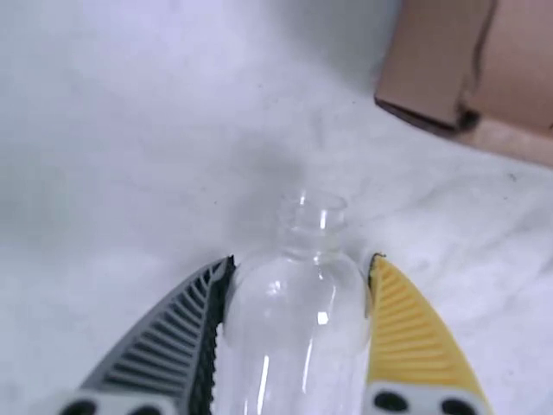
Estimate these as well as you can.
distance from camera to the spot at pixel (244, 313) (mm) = 119
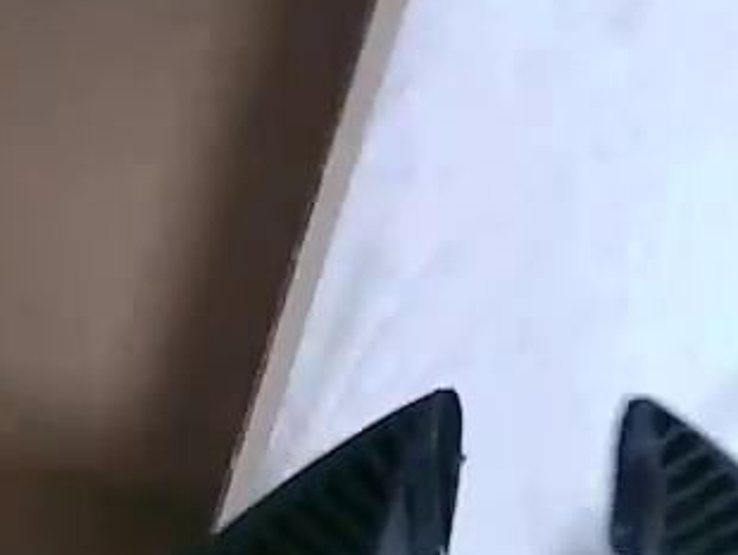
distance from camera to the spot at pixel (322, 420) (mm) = 220
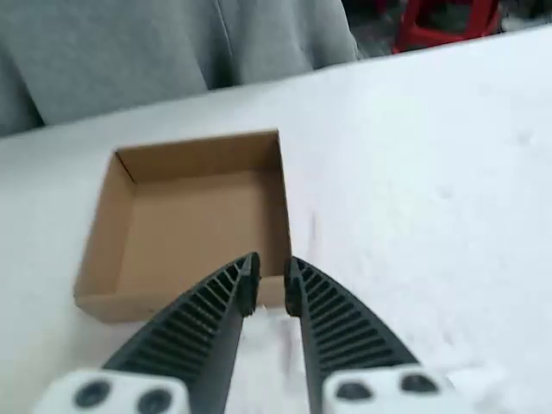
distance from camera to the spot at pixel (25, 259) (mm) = 354
